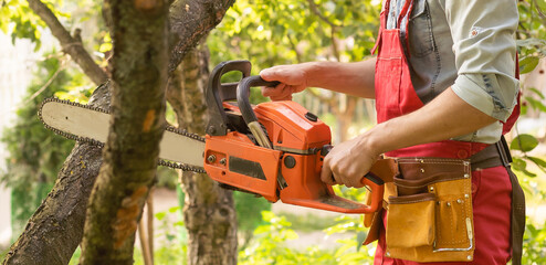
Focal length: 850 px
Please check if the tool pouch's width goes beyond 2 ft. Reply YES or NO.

NO

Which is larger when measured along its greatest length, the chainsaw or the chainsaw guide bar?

the chainsaw

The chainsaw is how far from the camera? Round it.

roughly 6 ft

